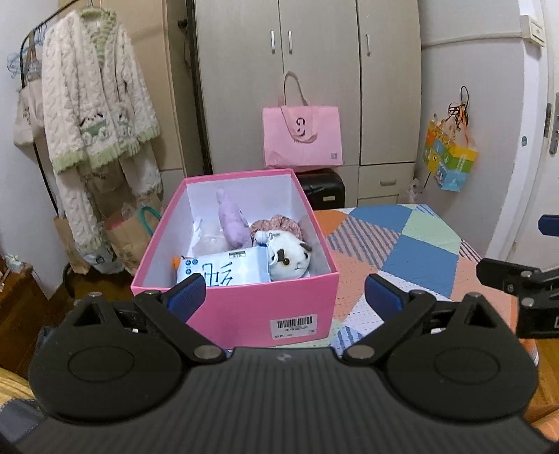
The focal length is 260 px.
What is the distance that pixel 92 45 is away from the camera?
1.995 ft

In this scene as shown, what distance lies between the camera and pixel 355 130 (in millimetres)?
1147

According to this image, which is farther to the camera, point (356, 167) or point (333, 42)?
point (356, 167)

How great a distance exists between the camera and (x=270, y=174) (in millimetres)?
474

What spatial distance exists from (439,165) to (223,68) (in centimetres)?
97.1

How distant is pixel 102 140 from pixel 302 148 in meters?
0.779

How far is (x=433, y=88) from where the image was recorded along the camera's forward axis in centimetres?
100.3

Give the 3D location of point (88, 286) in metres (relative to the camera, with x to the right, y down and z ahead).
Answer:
(-1.146, 0.422, 1.183)

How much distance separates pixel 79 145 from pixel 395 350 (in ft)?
3.104

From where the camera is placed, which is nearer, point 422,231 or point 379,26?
point 422,231

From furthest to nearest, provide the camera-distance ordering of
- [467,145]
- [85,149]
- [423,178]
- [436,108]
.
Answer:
[423,178] → [436,108] → [467,145] → [85,149]

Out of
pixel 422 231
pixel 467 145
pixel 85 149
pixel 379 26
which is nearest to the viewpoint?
pixel 422 231

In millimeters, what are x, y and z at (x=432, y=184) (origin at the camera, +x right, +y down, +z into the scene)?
(754, -155, 1151)

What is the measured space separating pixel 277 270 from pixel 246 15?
41.04 inches

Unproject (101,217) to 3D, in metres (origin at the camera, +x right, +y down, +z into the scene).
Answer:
(-1.034, 0.010, 1.233)

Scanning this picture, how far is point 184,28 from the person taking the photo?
3.425ft

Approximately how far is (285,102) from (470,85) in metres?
0.792

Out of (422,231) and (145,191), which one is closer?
(422,231)

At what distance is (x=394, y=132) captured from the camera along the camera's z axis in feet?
3.845

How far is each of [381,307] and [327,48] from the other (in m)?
1.141

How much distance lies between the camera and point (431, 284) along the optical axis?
1.130ft

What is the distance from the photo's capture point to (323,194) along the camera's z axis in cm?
102.5

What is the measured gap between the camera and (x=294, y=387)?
48mm
